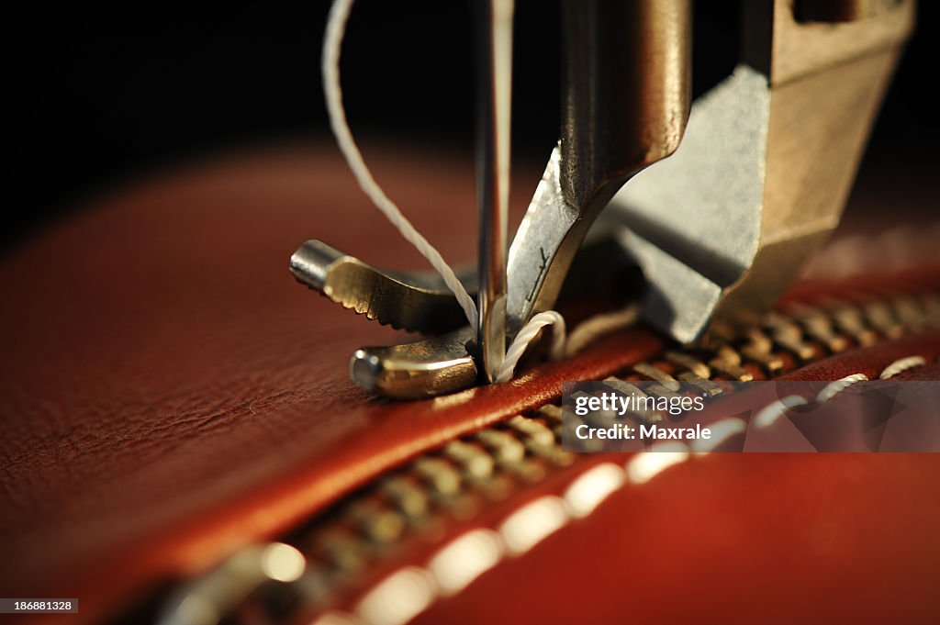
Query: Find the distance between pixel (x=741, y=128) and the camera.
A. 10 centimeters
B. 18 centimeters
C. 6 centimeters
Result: A. 10 centimeters
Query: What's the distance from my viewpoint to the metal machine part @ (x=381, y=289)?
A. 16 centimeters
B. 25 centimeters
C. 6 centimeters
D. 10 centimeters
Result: D. 10 centimeters
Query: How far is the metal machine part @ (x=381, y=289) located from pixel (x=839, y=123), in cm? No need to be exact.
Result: 4 centimeters
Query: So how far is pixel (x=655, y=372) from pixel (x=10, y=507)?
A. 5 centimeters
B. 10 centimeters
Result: A. 5 centimeters
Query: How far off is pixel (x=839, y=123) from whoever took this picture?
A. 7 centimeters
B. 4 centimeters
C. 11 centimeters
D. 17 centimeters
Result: C. 11 centimeters
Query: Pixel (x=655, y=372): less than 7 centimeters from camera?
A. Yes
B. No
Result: B. No
